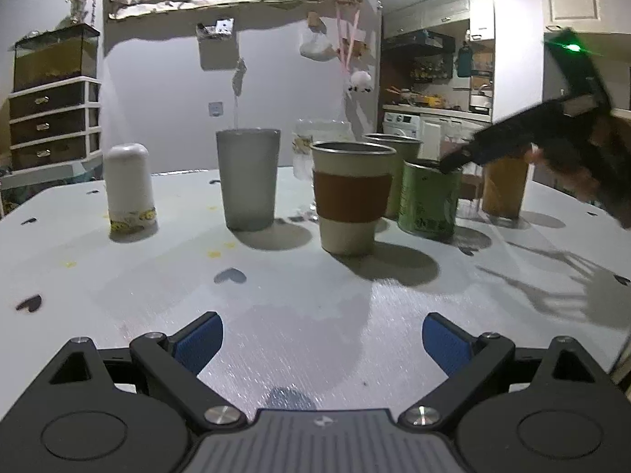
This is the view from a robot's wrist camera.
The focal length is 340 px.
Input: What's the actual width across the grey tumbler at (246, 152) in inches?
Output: 2.5 in
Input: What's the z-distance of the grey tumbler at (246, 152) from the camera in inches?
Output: 13.8 in
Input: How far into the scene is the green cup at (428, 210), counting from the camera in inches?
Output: 14.9 in
